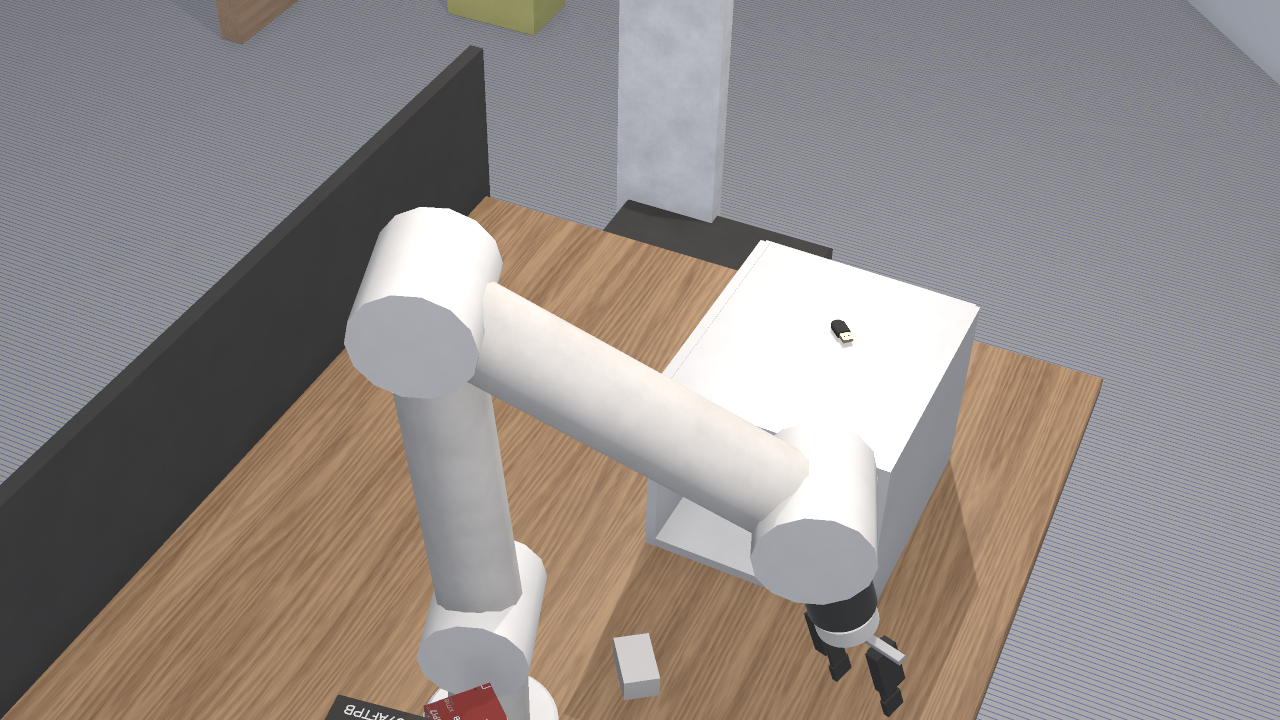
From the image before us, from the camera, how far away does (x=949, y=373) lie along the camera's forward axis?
1800 mm

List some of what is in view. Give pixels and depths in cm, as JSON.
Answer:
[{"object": "plug", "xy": [841, 331], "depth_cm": 180.5}]

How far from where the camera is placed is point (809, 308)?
6.060 feet

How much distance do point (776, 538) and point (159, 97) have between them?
334.6cm

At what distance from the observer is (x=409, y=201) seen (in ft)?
7.171

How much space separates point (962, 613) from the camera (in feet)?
5.990

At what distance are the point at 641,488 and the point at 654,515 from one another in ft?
0.342

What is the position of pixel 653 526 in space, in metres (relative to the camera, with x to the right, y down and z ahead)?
(0.015, 0.189, 1.872)

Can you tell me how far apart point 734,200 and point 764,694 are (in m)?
2.380

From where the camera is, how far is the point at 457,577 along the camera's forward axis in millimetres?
1465

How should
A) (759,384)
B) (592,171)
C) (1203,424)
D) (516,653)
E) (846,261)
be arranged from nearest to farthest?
1. (516,653)
2. (759,384)
3. (1203,424)
4. (846,261)
5. (592,171)

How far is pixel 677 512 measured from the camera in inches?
75.44

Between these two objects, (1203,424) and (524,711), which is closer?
(524,711)

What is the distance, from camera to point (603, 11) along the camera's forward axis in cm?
467.4

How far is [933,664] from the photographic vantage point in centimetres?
177.2

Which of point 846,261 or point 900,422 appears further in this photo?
point 846,261

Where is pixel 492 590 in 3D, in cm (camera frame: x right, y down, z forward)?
(-13.2, 20.7, 148.3)

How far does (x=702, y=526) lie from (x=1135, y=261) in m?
2.267
